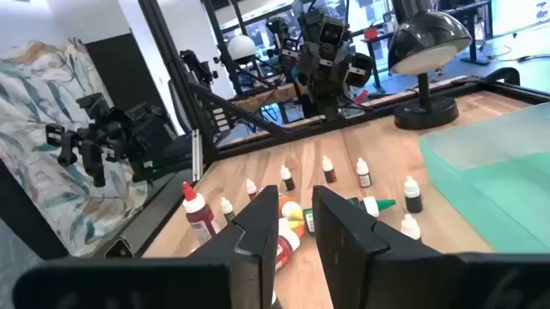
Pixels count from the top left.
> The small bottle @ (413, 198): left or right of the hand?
Should be right.
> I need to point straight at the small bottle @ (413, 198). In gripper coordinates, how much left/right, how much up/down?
Shift 163 mm to the right and 120 mm down.
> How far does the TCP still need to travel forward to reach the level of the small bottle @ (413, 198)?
213 mm more.
